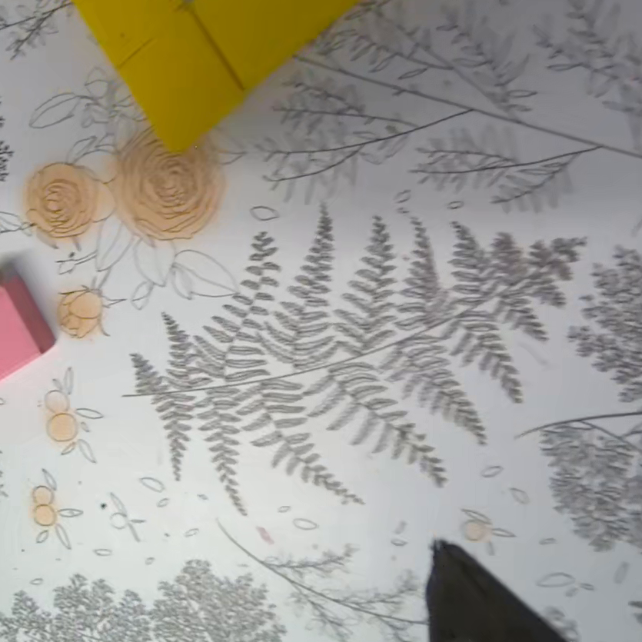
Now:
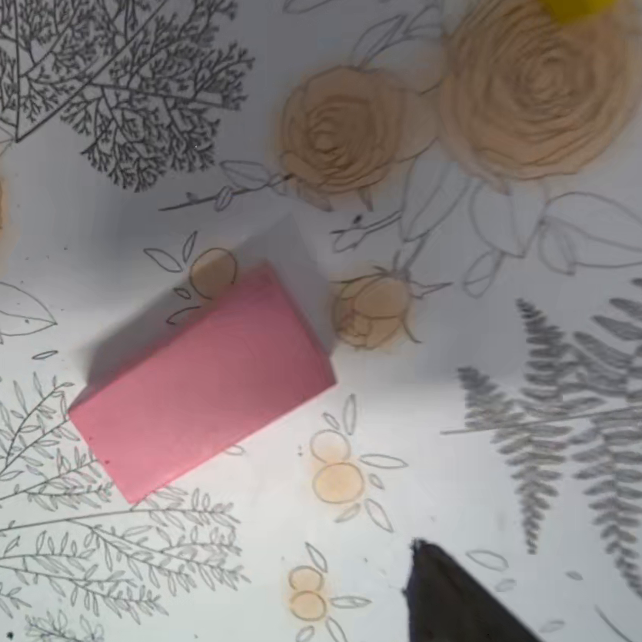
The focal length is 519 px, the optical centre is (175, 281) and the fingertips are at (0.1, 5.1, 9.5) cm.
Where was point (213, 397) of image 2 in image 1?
out of view
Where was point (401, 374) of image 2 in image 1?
[98, 356]
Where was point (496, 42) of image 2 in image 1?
[144, 158]
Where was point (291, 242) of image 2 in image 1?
[33, 266]
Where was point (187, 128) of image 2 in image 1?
out of view
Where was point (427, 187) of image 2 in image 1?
[110, 239]
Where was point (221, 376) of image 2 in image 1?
out of view
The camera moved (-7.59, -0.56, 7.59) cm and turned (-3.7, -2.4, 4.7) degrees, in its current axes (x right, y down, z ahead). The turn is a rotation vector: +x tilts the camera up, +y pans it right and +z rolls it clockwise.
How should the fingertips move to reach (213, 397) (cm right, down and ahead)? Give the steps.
Same point in image 1: out of view, so can't triangulate
Depth by eye ≈ 12.3 cm
Right of the camera = (x − centre x) × depth / focal length = (213 − 175) × 12.3 / 519 = 0.9 cm
Down from the camera = (y − centre y) × depth / focal length = (397 − 281) × 12.3 / 519 = 2.7 cm
Offset = (right, down, depth) − fingertips = (0.9, 2.7, 12.3) − (0.1, 5.1, 9.5) = (0.8, -2.4, 2.8) cm
If I closed now, would that point be between the fingertips? no
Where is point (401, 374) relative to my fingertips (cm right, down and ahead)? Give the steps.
Same point in image 1: (98, 356)
Lens distortion: small
Corrected for the turn = (98, 356) rotated by (3.7, 2.4, -4.7) degrees = (126, 327)
Shift in x = 126 − 401 = -275 px
Pixels from centre = 126 − 175 = -49 px
Depth = (focal length × move right − pixels from centre × move ahead) / shift = (519 × (-7.59) − (-49) × 7.59) / (-275) = (-3939.21 − (-371.91)) / (-275) = -3567.3 / (-275) = 13.0 cm
Right of the camera = (x − centre x) × depth / focal length = (401 − 175) × 13.0 / 519 = 5.7 cm
Down from the camera = (y − centre y) × depth / focal length = (374 − 281) × 13.0 / 519 = 2.3 cm
Offset = (right, down, depth) − fingertips = (5.7, 2.3, 13.0) − (0.1, 5.1, 9.5) = (5.6, -2.8, 3.5) cm
If I closed now, would that point be between the fingertips? no
